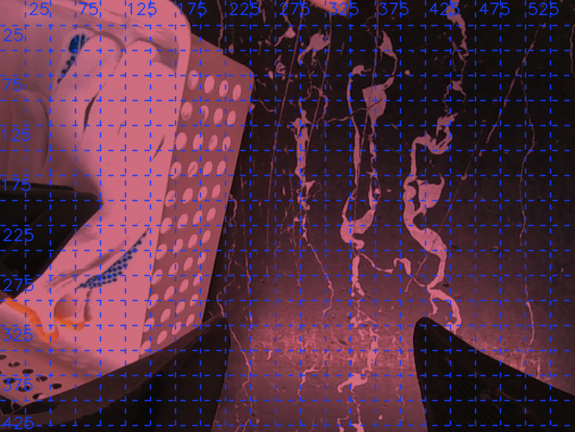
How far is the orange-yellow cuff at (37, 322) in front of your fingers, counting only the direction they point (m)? 0.111 meters.
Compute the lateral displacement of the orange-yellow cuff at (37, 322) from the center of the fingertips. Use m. 0.225 meters to the left.
